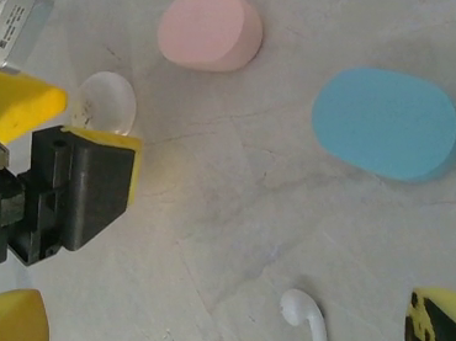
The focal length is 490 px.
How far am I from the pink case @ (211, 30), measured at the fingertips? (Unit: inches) 7.2 inches
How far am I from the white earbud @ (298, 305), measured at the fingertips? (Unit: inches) 5.3 inches
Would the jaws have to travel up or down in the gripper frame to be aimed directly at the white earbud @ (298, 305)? down
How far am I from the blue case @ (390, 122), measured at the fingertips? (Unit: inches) 4.8 inches
